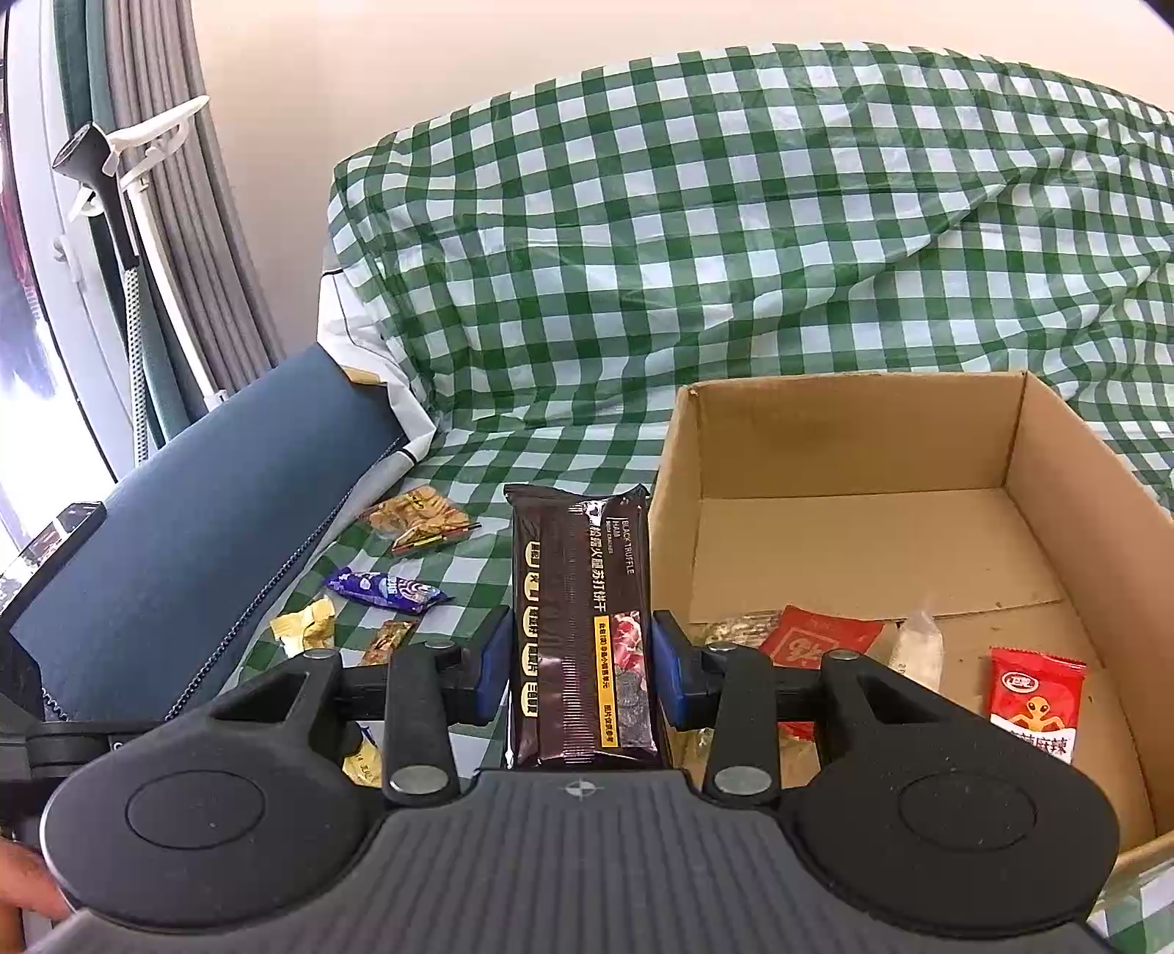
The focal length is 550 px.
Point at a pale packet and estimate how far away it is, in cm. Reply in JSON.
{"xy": [917, 643], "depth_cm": 23.0}
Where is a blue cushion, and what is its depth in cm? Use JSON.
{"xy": [191, 514], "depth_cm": 37.1}
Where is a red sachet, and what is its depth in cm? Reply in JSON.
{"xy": [819, 635], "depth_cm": 25.1}
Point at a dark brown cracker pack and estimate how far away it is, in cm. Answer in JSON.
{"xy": [580, 623], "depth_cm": 11.5}
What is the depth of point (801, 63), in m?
0.46
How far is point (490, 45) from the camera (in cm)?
59.5
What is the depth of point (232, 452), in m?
0.44
